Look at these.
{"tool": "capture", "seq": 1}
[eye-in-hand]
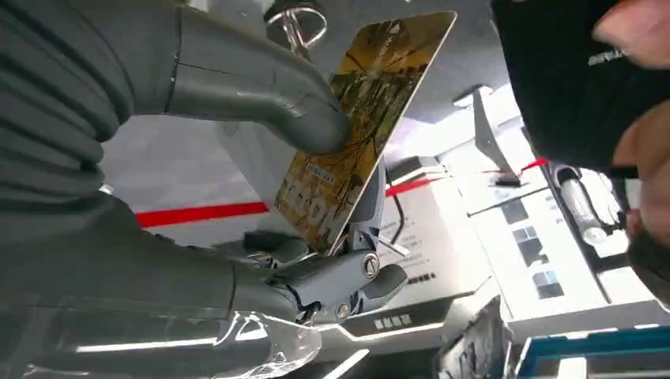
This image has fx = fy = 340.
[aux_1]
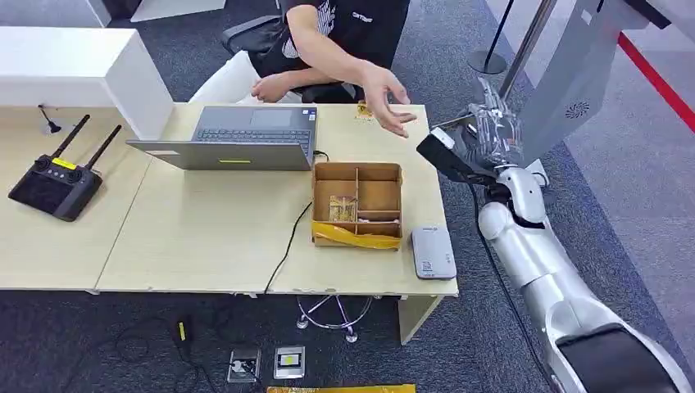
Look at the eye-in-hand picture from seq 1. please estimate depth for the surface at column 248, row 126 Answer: 110.6 cm from the camera.
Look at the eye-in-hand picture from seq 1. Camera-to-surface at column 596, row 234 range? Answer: Somewhere near 148.1 cm.
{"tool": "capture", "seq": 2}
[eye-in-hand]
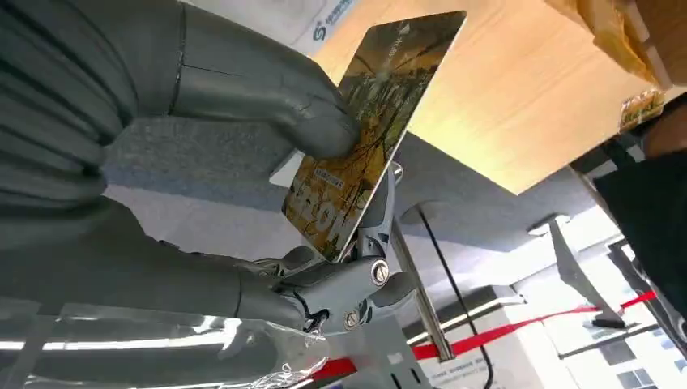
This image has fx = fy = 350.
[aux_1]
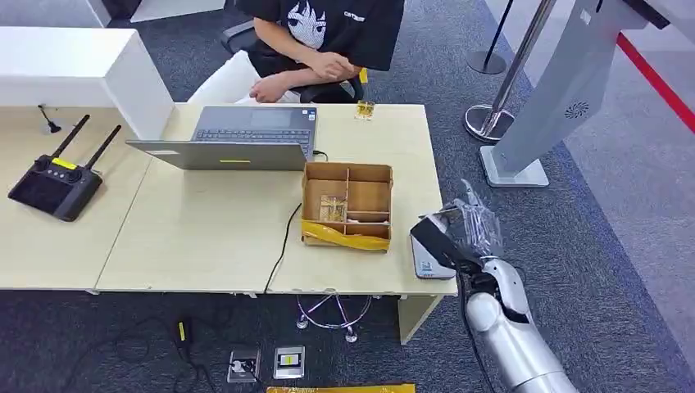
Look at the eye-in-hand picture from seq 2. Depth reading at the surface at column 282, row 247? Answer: Estimated at 206.6 cm.
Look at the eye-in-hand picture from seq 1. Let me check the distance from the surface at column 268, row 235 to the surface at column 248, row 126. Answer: Somewhere around 35.7 cm.
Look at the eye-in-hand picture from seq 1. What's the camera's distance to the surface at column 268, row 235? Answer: I'd say 108.7 cm.
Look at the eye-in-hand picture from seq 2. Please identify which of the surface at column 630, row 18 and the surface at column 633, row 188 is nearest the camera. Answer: I'd say the surface at column 630, row 18.
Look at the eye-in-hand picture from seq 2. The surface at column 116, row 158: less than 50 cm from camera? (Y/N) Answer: N
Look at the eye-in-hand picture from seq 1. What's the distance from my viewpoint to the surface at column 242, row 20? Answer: About 122.7 cm.
